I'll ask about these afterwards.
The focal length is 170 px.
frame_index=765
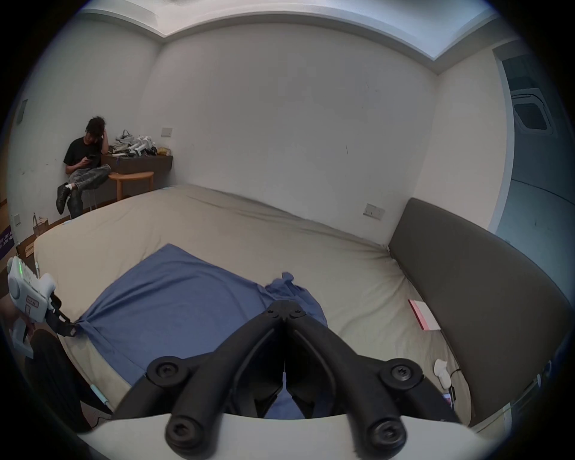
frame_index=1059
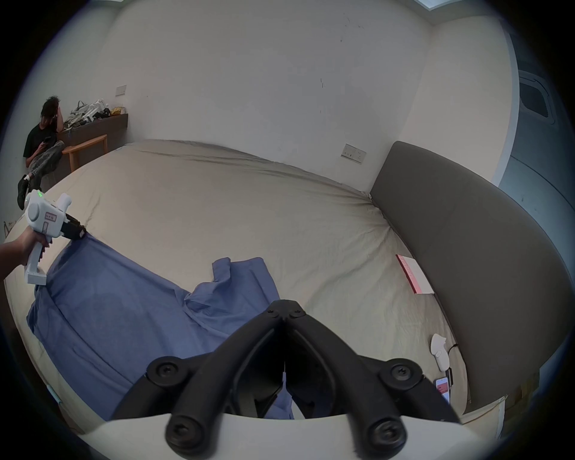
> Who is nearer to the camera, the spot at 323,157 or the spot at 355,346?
spot at 355,346
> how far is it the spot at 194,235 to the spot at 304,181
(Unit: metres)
0.76
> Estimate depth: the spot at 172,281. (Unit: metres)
0.30
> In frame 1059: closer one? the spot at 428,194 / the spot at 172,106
spot at 428,194
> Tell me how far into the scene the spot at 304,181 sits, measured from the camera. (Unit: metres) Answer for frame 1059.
1.01
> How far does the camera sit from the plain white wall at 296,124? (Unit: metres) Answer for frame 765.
1.17
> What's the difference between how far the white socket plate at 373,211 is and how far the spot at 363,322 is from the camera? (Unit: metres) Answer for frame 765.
0.79
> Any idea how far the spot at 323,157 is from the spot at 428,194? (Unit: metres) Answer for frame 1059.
0.75
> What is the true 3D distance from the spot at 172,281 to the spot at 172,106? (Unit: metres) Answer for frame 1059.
1.37
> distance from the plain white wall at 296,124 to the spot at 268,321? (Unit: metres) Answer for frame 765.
1.40
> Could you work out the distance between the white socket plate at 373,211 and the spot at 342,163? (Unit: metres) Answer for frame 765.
0.48
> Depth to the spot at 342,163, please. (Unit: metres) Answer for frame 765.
1.23
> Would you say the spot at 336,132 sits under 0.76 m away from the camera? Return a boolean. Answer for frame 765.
false
